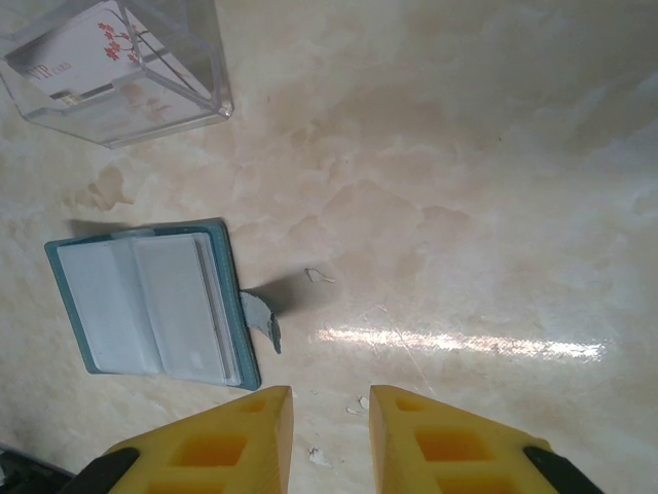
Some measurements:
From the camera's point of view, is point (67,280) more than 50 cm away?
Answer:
No
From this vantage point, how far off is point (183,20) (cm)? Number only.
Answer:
19.5
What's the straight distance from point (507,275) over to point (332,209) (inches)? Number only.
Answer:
3.2
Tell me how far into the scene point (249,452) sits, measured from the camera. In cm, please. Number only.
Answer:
6.3
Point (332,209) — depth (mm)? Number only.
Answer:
190
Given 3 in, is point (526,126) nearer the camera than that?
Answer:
No
